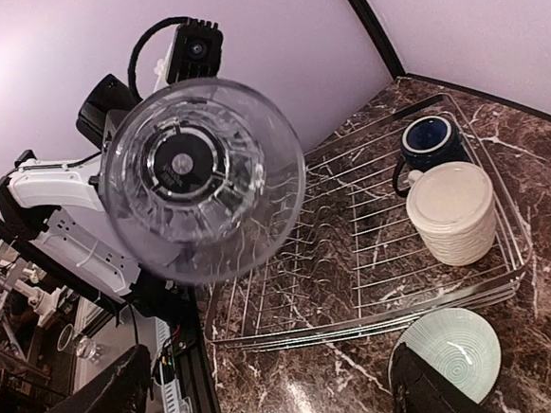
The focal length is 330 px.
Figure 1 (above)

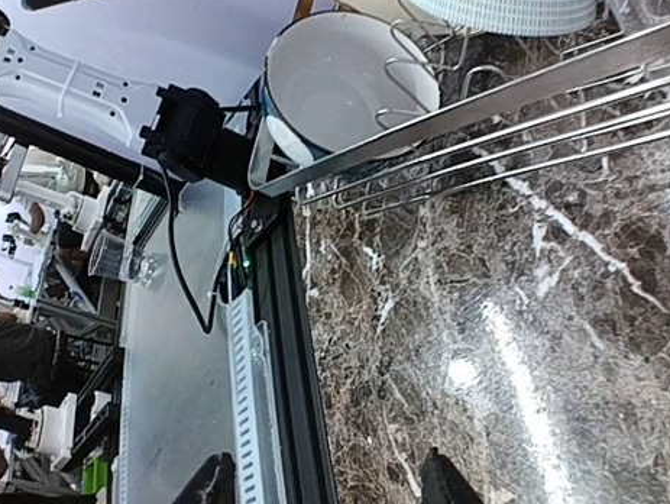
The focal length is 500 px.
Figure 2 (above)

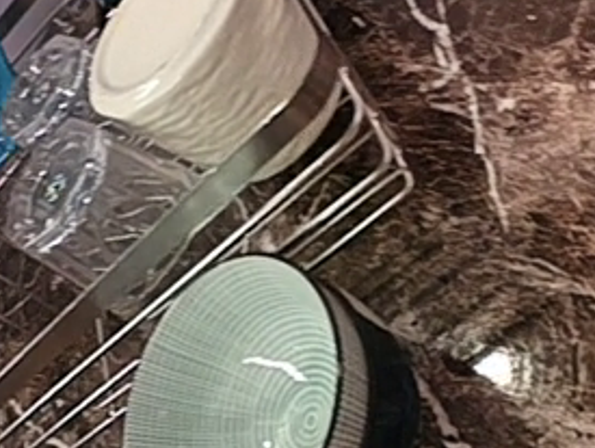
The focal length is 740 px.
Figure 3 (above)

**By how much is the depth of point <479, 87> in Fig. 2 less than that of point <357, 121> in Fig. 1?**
379mm

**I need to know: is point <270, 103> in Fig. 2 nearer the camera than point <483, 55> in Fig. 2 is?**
yes

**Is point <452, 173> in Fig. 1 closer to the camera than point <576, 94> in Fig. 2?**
no

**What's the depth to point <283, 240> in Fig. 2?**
~487mm

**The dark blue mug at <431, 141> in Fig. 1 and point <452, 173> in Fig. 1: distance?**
~70mm

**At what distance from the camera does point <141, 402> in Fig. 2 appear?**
~674mm

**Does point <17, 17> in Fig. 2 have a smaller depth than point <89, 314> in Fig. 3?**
no

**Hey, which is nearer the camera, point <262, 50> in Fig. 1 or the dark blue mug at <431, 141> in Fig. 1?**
the dark blue mug at <431, 141> in Fig. 1

